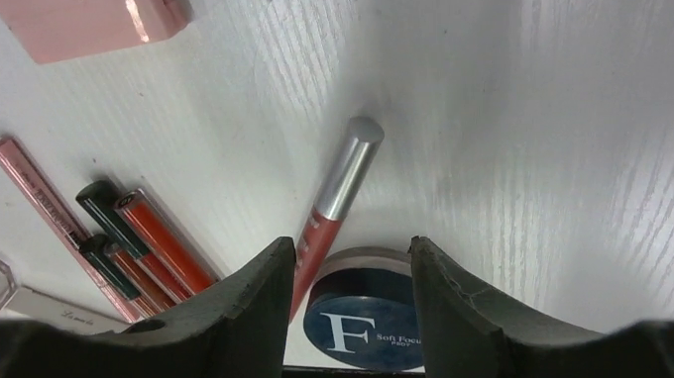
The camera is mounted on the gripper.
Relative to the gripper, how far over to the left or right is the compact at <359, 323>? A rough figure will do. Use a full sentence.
To line the gripper up with the compact at <359, 323>, it needs to move 3 millimeters right.

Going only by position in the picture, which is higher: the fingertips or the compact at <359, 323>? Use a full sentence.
In the picture, the fingertips appear higher than the compact at <359, 323>.

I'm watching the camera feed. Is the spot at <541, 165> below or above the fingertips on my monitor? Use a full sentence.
In the picture, the spot at <541, 165> is above the fingertips.

